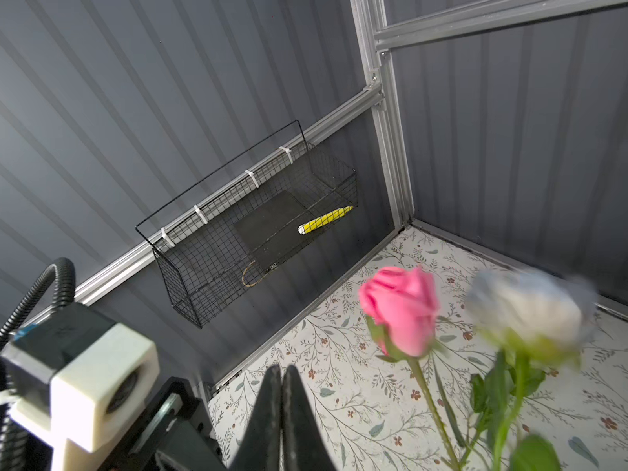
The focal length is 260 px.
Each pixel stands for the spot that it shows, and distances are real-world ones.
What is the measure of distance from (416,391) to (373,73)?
0.619 metres

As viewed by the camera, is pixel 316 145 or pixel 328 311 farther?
pixel 328 311

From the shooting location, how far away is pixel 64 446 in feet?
0.285

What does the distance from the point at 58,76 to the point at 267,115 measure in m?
0.326

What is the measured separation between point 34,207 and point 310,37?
0.557 meters

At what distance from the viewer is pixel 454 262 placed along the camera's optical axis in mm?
681

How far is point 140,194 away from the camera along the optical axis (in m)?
0.438

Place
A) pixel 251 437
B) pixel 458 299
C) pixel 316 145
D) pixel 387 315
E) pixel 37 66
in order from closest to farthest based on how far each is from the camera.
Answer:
pixel 251 437
pixel 387 315
pixel 37 66
pixel 316 145
pixel 458 299

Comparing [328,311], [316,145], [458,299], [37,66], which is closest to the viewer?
[37,66]

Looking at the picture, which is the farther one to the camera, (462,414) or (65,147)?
(462,414)

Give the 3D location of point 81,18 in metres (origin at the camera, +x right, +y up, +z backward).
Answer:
(-0.322, 0.282, -0.322)

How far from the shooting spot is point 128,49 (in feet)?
1.186

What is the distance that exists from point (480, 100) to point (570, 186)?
0.197 meters

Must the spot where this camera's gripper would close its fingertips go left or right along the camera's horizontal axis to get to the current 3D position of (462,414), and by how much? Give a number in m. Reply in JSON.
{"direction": "right", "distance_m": 0.254}

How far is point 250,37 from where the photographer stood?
1.478ft

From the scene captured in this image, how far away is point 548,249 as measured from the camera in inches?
23.17

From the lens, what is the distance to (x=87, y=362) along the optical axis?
8.8 centimetres

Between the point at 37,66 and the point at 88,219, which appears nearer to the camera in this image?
the point at 37,66

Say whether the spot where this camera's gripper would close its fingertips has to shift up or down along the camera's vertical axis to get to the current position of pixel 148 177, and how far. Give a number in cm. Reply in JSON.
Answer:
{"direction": "up", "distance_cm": 14.6}

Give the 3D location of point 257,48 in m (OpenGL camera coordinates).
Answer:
(-0.104, 0.318, -0.464)

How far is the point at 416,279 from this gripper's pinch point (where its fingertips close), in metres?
0.119

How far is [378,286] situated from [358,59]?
571 millimetres

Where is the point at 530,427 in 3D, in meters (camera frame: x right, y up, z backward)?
(0.319, -0.268, -0.444)

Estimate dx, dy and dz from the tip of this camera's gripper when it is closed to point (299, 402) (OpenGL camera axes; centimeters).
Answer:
(0.8, 0.5, 2.1)

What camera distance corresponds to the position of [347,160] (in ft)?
2.217

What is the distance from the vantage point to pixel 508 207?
59.9cm

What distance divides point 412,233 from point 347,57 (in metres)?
0.462
